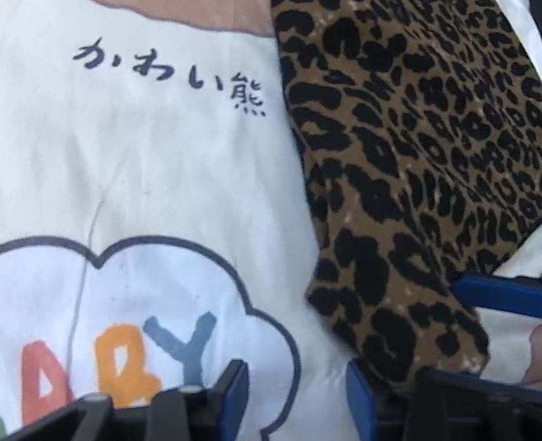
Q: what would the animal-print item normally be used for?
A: probably worn as clothing
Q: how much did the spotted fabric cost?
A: Can't tell the price of the spotted fabric from a photo.
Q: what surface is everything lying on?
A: a white printed cloth
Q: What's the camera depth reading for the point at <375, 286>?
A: 19.3 cm
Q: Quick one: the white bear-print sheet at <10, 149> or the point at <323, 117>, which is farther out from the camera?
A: the point at <323, 117>
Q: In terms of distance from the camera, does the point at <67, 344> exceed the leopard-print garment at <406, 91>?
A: no
